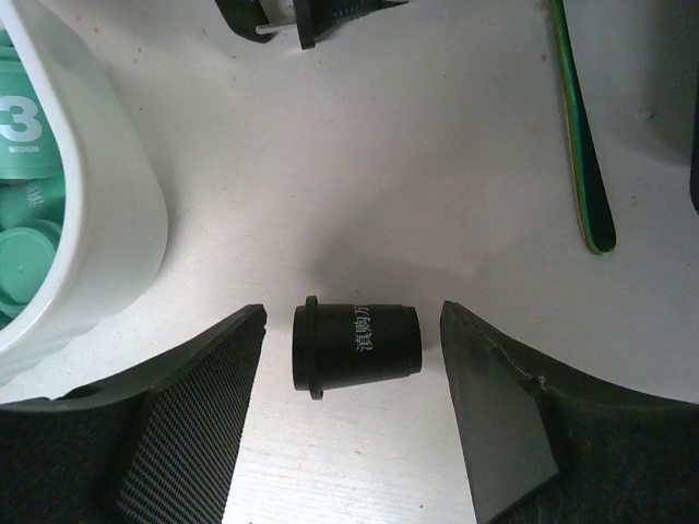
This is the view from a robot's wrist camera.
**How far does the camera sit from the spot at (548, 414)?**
approx. 6.7 cm

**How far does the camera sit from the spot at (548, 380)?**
approx. 8.1 cm

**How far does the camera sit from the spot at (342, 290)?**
approx. 16.9 cm

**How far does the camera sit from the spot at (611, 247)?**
approx. 15.2 cm

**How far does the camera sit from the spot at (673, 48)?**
approx. 15.1 cm

